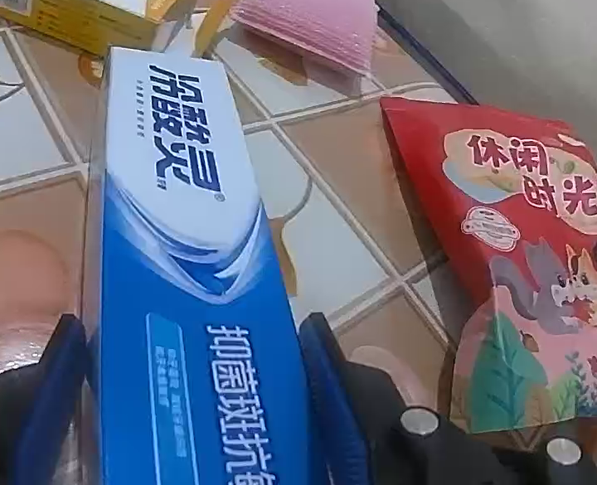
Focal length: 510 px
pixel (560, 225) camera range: 22.6 cm
